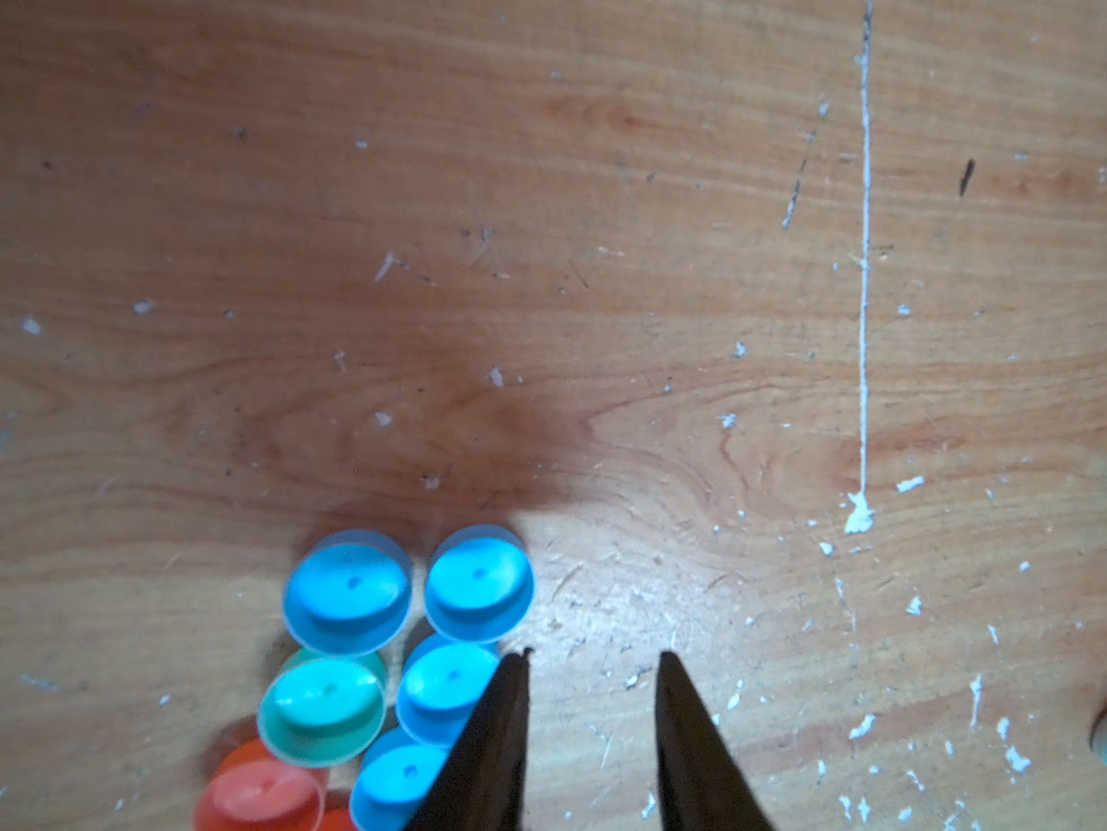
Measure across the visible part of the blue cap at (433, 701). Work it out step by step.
Real size ≈ 2.5 cm
Edges: (415, 739), (463, 644)
Apparent size = √((463 - 415)² + (739 - 644)²) = 106 px
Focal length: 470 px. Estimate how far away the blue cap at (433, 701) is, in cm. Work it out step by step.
Depth = focal length × real size / apparent size = 470 × 2.5 / 106 = 11.1 cm
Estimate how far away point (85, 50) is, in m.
0.084
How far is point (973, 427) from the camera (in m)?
0.156
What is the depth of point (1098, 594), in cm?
19.0
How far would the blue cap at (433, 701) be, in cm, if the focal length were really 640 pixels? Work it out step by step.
Depth = focal length × real size / apparent size = 640 × 2.5 / 106 = 15.1 cm
